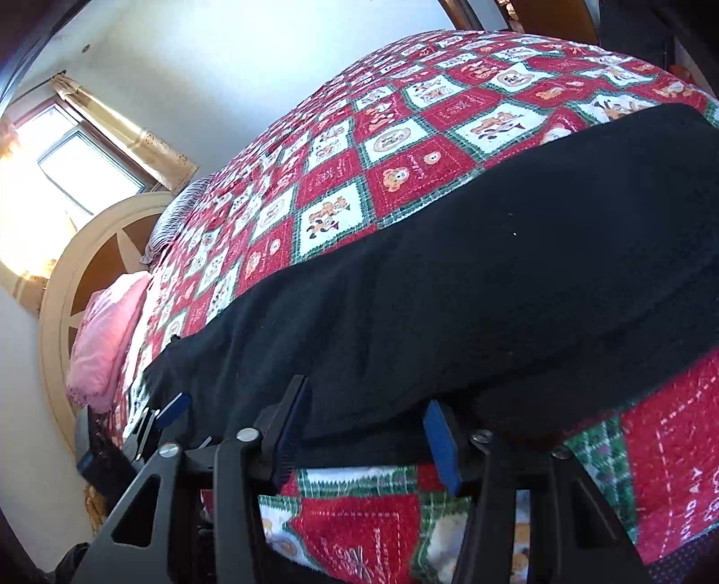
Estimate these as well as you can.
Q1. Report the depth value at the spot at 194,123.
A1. roughly 157.3 centimetres

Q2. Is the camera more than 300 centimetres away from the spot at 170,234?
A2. no

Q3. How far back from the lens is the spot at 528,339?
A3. roughly 9.8 centimetres

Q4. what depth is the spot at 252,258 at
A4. roughly 34.0 centimetres

